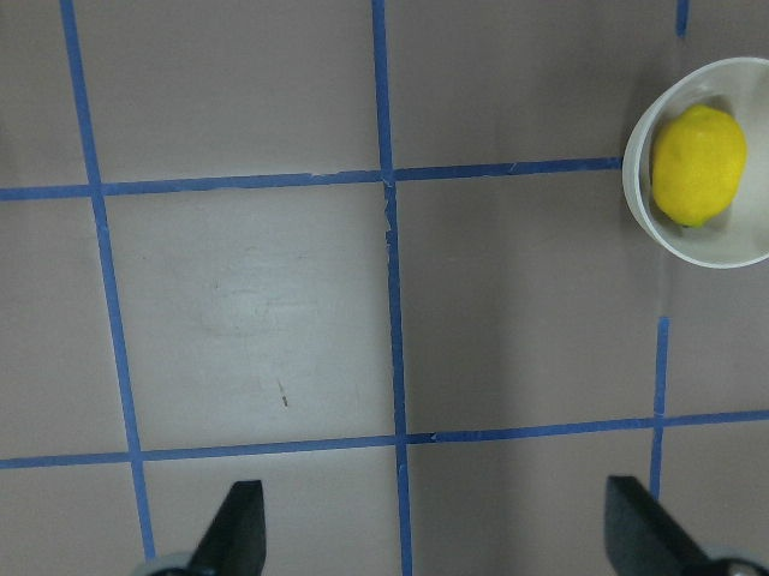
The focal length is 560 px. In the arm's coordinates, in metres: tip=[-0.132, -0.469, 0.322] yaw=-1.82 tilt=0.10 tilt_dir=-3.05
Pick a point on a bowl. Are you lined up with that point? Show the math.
Bowl: at (733, 84)
Spot straight below the gripper: (389, 280)
Gap right in the picture ≈ 0.264 m
Gap up in the picture ≈ 0.155 m
Picture right, in the arm's axes = (cos(yaw), sin(yaw)) = (cos(-1.82), sin(-1.82)) = (-0.247, -0.969)
Picture up, in the arm's axes = (-sin(yaw), cos(yaw)) = (0.969, -0.247)
Move = gap right × picture right + gap up × picture up = 0.264 × (-0.247, -0.969) + 0.155 × (0.969, -0.247) = (0.085, -0.294) m
Goal = tip + move = (-0.132, -0.469) + (0.085, -0.294) = (-0.047, -0.763) m
Distance to move = √(0.085² + (-0.294)²) = 0.306 m
Lined up (within 0.02 m)? 0.306 ≥ 0.02, so no
